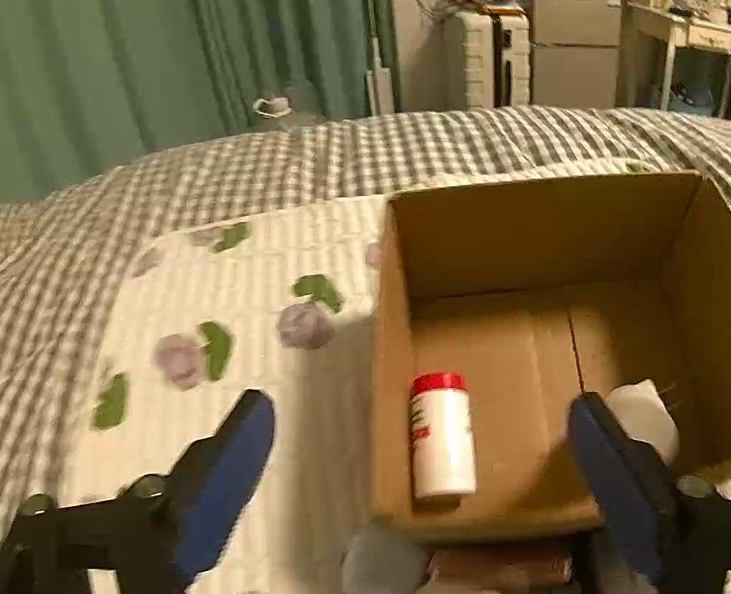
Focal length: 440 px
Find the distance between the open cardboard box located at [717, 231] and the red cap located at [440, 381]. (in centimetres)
Straight line: 21.0 cm.
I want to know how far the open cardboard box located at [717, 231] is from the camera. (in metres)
Roughly 0.219 m.
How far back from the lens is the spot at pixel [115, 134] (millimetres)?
Somewhere near 1181 mm.
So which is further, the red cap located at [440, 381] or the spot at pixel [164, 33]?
the spot at pixel [164, 33]
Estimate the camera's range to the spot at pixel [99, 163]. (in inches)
Looks like 44.3 in.
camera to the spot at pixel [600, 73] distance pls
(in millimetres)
Close to 1523 mm.
